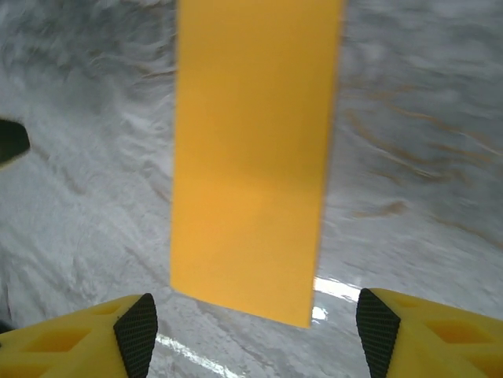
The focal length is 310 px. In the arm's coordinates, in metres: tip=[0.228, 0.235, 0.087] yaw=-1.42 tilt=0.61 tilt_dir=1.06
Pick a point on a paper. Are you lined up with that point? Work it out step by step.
Paper: pixel (251, 157)
Going straight down, the gripper lands at: (325, 246)
Error right in the image ≈ -0.041 m
Error up in the image ≈ 0.047 m
Image right, in the arm's axes = (cos(yaw), sin(yaw)) = (cos(-1.42), sin(-1.42)) = (0.150, -0.989)
Image up, in the arm's axes = (-sin(yaw), cos(yaw)) = (0.989, 0.150)
Move = error right × image right + error up × image up = -0.041 × (0.150, -0.989) + 0.047 × (0.989, 0.150) = (0.040, 0.048) m
New position = tip + move = (0.228, 0.235) + (0.040, 0.048) = (0.268, 0.283) m
Length of the move = √(0.040² + 0.048²) = 0.062 m
Lined up (within 0.02 m)? 0.062 ≥ 0.02, so no
